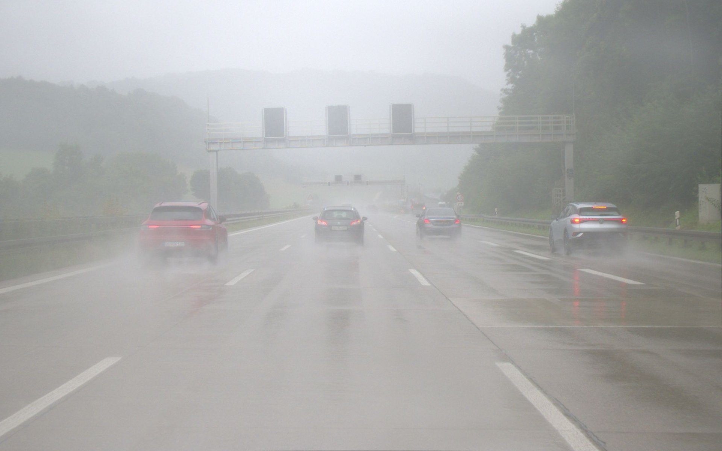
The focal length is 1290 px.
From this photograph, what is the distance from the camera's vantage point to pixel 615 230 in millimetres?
37040

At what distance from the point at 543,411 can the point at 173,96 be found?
1954 centimetres

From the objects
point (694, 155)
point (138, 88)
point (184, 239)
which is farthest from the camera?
point (694, 155)

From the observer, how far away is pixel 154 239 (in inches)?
1098

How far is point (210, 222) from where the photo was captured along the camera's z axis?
30.3 metres

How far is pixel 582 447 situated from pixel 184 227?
74.4 feet

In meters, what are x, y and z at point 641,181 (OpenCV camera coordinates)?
(13.52, -1.86, 61.51)

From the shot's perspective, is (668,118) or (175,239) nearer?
(175,239)

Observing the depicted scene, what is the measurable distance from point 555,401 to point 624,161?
53216 millimetres

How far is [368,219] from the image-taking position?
44.9 m

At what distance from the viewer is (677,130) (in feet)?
184

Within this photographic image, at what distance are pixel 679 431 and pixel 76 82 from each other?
20.9 metres

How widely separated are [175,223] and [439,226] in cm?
2736

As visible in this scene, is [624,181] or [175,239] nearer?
[175,239]

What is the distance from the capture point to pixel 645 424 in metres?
9.19

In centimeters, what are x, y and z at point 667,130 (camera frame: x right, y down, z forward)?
(1354, -393, 5643)

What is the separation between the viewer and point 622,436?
8.54 meters

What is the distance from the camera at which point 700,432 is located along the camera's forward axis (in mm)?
8812

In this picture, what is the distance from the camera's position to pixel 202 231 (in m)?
30.2

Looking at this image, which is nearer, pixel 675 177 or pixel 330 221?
pixel 330 221

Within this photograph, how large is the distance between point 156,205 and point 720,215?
28.9 m

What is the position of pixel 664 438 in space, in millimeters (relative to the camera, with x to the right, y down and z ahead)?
(2051, 1446, 8637)

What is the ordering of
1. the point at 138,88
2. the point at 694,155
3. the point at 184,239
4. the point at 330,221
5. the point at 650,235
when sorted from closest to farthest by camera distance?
1. the point at 138,88
2. the point at 184,239
3. the point at 650,235
4. the point at 330,221
5. the point at 694,155
